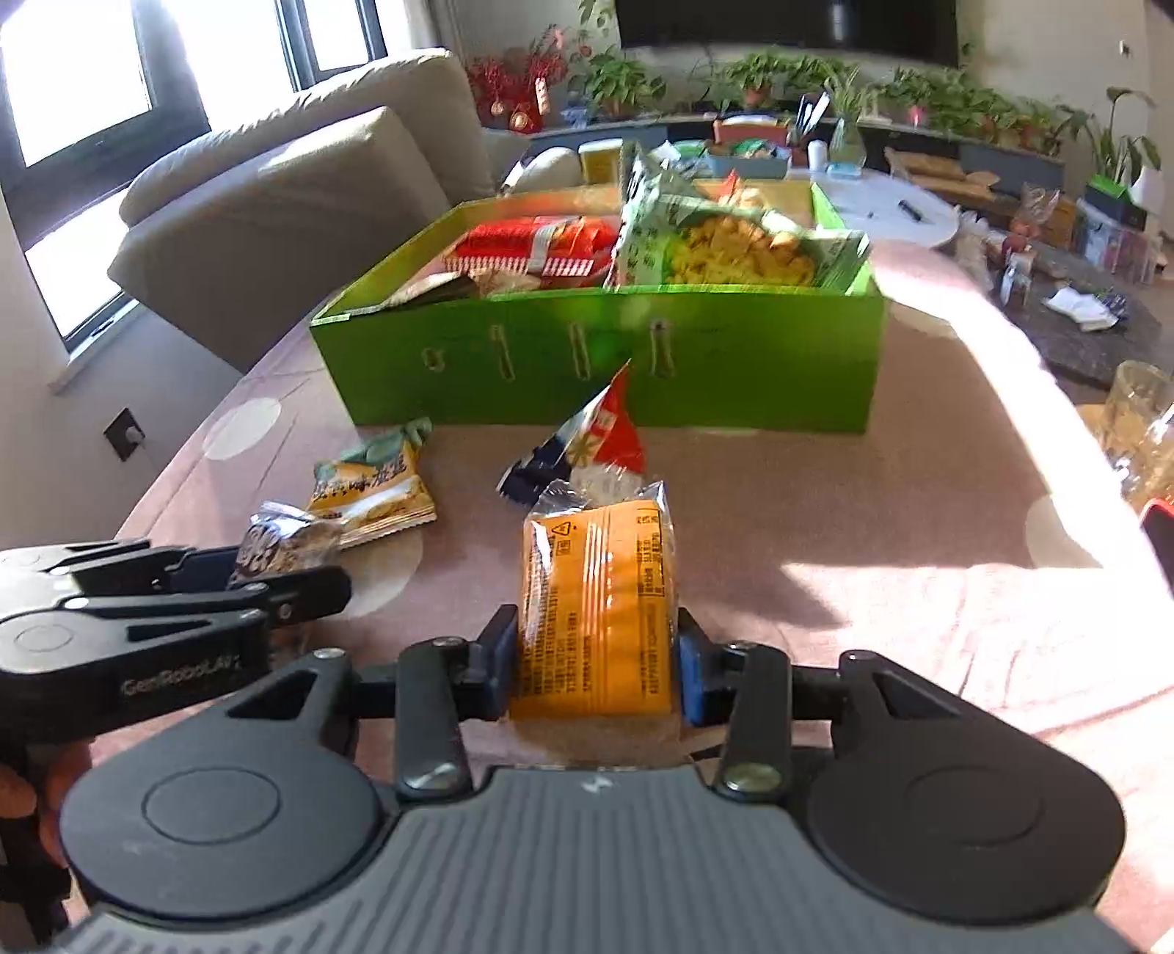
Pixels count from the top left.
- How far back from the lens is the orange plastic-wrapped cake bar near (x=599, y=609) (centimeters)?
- 12.1 centimeters
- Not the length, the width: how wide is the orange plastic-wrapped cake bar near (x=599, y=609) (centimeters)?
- 3.7 centimeters
